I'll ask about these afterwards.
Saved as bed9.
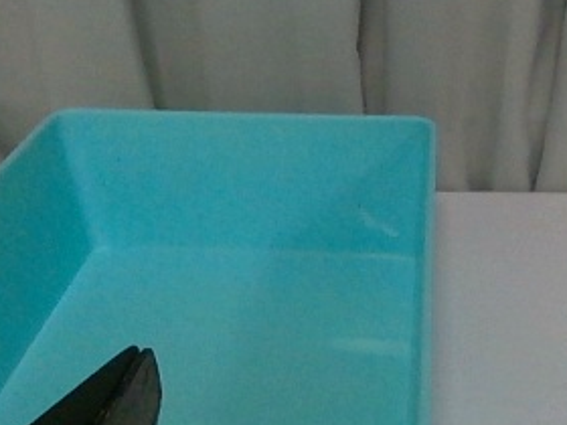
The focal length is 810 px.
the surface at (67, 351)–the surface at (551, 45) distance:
33.9cm
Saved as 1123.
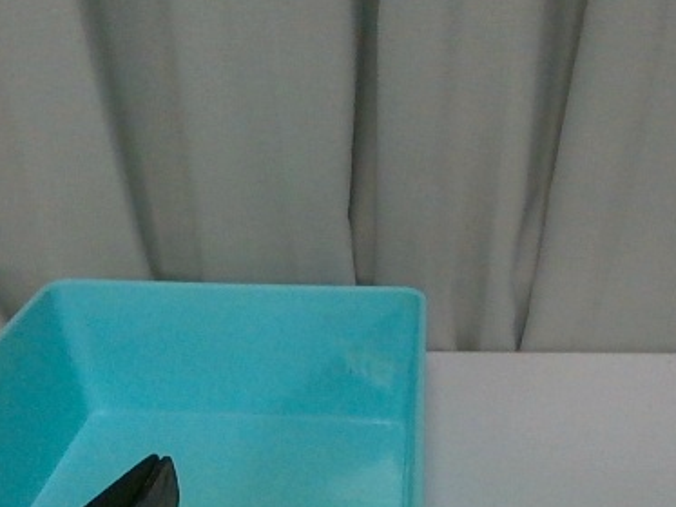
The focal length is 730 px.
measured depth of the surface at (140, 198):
51.0cm
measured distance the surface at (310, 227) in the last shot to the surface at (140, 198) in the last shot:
11.9cm
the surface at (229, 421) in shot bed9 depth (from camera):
42.4cm
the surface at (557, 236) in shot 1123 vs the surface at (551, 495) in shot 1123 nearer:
the surface at (551, 495) in shot 1123
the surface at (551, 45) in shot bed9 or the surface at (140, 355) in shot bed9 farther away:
the surface at (551, 45) in shot bed9
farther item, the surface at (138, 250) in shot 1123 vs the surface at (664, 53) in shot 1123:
the surface at (138, 250) in shot 1123
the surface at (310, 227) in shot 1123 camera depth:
49.4cm
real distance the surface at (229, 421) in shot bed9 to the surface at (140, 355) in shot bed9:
33.7cm
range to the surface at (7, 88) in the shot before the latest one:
54.2cm
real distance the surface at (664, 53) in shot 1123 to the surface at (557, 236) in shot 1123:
13.4cm
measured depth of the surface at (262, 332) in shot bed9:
48.1cm
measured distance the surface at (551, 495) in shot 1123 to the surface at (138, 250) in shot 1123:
32.1cm
